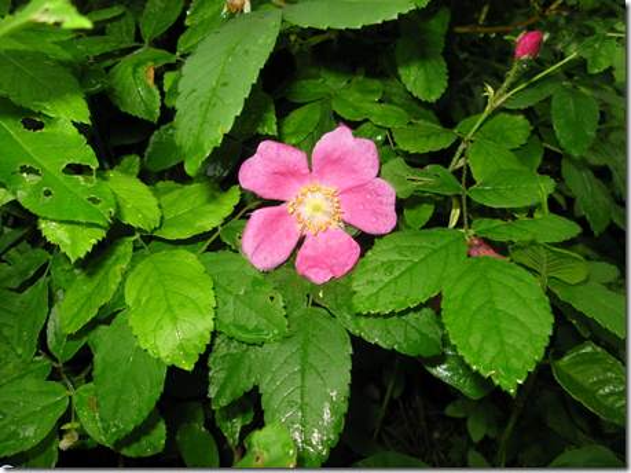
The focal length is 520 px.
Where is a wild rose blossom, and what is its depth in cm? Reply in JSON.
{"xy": [315, 204], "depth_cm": 17.2}
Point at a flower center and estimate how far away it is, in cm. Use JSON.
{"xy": [316, 208], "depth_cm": 17.2}
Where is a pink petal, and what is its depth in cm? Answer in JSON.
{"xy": [275, 172], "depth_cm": 16.2}
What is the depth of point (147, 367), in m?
0.146
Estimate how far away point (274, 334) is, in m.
0.146
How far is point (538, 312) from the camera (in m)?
0.130
